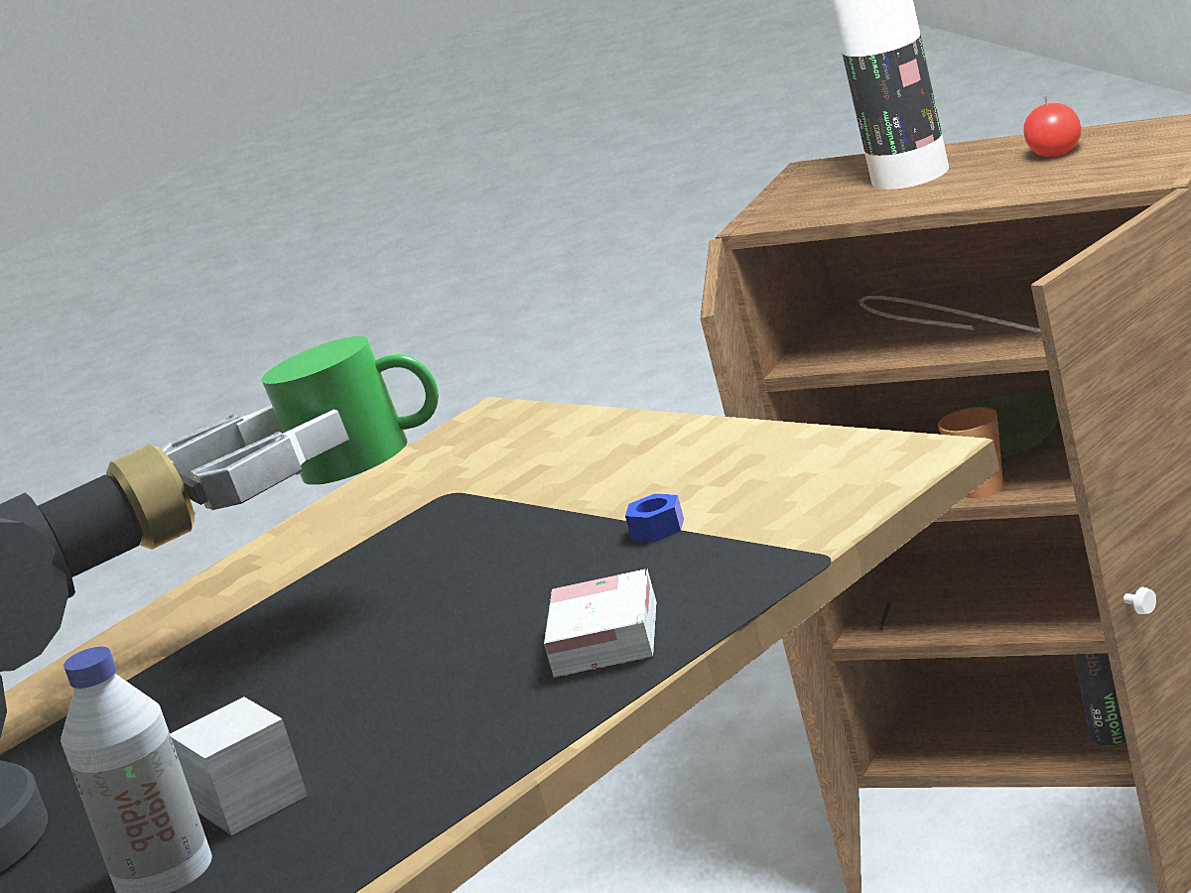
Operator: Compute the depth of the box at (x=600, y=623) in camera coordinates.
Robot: Approximately 6.1 ft
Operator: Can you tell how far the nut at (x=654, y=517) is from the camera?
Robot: Approximately 6.7 ft
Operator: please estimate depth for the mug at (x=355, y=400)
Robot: Approximately 6.6 ft
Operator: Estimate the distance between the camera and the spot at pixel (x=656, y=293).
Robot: Approximately 17.2 ft
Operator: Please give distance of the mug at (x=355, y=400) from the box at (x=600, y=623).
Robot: Approximately 0.9 ft
